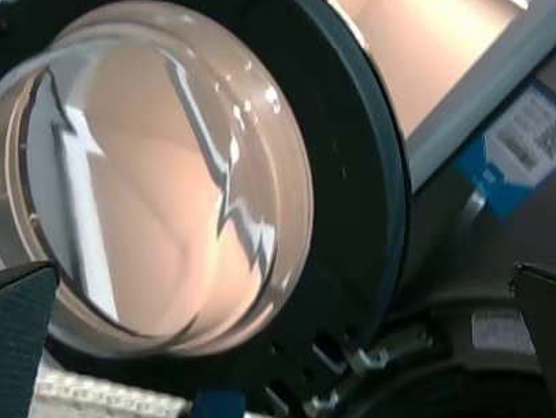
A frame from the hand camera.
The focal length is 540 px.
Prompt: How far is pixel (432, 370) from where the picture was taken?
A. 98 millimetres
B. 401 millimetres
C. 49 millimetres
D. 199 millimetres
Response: B

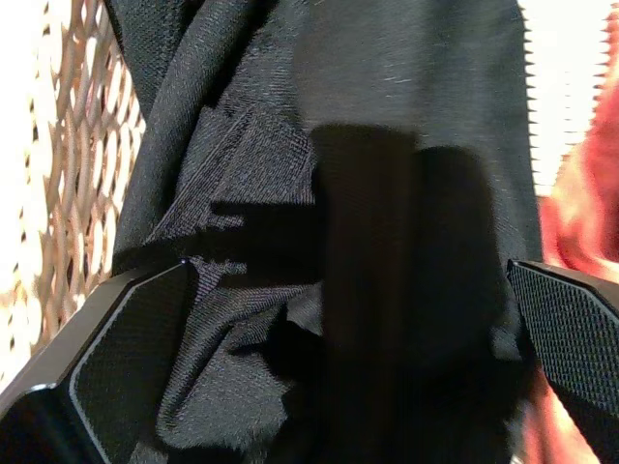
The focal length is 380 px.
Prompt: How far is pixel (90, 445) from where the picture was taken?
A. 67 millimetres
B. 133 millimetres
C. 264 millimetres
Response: A

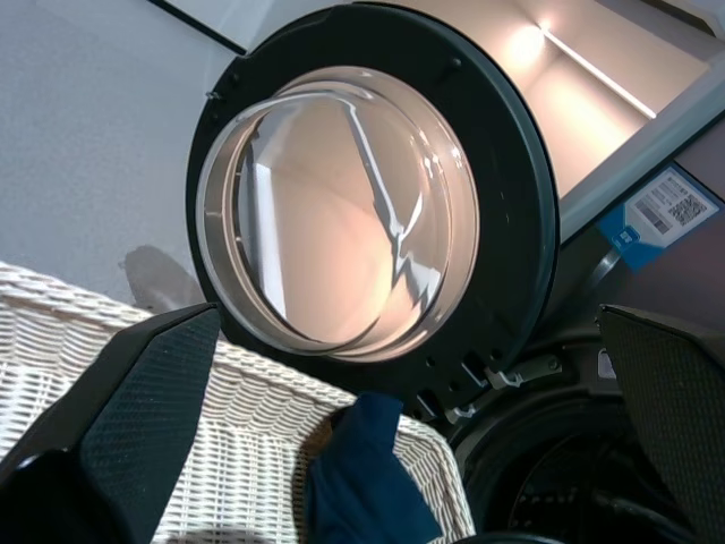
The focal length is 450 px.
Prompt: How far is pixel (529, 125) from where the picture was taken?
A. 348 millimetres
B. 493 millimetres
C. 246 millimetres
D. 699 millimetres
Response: A

